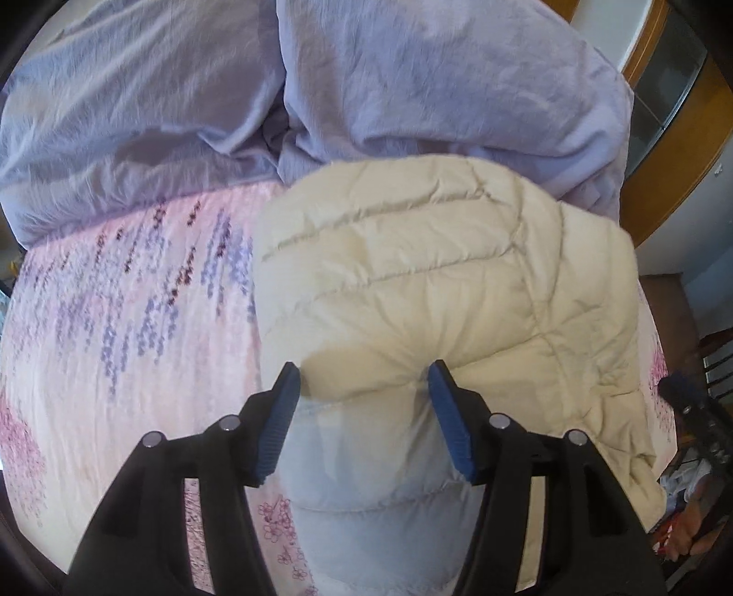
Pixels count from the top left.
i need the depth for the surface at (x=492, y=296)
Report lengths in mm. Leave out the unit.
129
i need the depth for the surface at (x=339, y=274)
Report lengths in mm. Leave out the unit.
140
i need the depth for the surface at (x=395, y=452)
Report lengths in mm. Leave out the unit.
105
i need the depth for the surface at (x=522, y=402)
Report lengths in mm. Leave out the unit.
115
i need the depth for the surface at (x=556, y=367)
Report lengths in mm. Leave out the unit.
123
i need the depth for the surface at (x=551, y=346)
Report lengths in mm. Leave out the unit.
128
